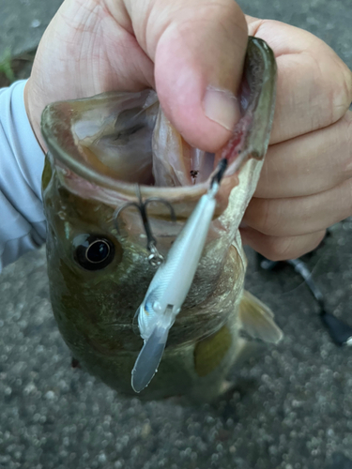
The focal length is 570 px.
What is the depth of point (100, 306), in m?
0.225
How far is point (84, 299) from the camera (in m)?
0.225
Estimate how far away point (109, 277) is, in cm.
21.3
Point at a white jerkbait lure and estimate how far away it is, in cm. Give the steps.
Pixel: (173, 285)
Edges: (133, 388), (221, 159)
Size in the image = sqrt((221 - 133)**2 + (388 - 159)**2) = 245 px
Actual size ~ 7.7 cm
Distance = focal length * actual size / size in the image = 570 * 7.7 / 245 = 17.9 cm
